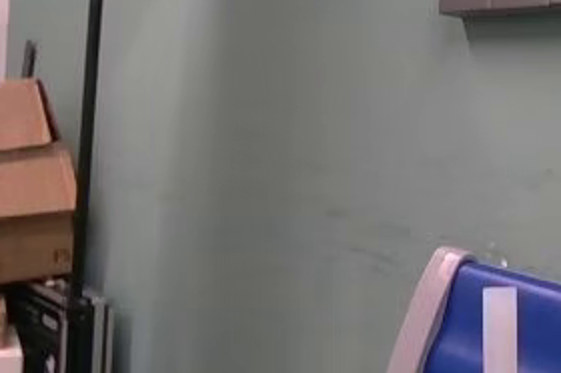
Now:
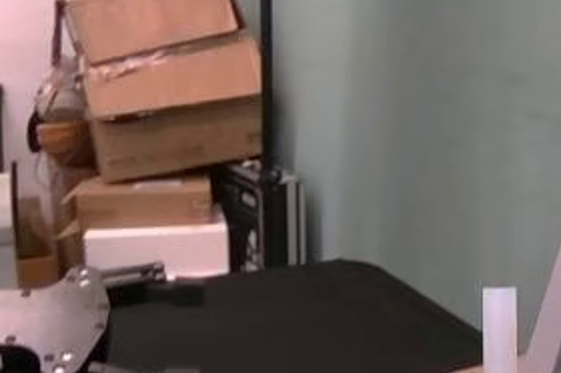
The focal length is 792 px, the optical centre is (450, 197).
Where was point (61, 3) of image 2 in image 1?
out of view
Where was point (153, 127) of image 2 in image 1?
out of view
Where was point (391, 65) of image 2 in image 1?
[215, 191]
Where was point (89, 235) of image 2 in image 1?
out of view
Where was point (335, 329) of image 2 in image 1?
out of view
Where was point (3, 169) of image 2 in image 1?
out of view
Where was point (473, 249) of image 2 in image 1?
out of view
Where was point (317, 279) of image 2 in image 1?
out of view
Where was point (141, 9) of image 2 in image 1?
out of view
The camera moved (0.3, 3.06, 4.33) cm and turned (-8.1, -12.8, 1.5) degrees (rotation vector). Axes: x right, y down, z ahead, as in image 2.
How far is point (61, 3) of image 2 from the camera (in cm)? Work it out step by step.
Same point in image 1: out of view, so can't triangulate
Depth by eye ≈ 175.7 cm
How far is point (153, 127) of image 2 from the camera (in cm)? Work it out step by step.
Same point in image 1: out of view, so can't triangulate
Depth by eye ≈ 183.9 cm
